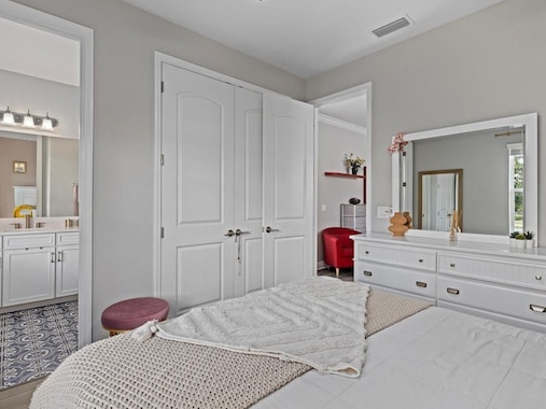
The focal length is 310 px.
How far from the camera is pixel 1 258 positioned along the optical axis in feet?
10.8

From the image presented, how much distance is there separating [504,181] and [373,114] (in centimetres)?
134

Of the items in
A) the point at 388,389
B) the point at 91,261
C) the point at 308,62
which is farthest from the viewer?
the point at 308,62

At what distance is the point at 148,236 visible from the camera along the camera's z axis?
256 cm

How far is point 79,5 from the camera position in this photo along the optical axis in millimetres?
2247

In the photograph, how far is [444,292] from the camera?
231 centimetres

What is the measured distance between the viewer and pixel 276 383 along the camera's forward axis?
35.4 inches

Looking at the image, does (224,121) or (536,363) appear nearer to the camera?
(536,363)

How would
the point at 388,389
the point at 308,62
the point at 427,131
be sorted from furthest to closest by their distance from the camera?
the point at 308,62 > the point at 427,131 > the point at 388,389

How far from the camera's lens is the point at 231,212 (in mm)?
3095

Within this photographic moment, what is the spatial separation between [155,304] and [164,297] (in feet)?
1.22

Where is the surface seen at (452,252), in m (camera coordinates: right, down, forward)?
(1.29, 0.35, 2.27)

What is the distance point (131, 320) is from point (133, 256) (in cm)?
60

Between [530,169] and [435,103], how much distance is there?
0.93m

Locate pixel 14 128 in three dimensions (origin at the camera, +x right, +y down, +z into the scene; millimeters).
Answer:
(-3089, -905, 3729)

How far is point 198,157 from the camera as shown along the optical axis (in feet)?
9.35

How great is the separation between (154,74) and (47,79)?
7.40ft

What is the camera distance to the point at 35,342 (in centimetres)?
267

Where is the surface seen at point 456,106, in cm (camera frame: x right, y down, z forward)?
(156, -84, 270)

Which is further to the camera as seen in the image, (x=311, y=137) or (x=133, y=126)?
(x=311, y=137)

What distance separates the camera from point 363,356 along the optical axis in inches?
41.0

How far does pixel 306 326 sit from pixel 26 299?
3.62 metres

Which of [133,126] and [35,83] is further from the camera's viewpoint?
[35,83]
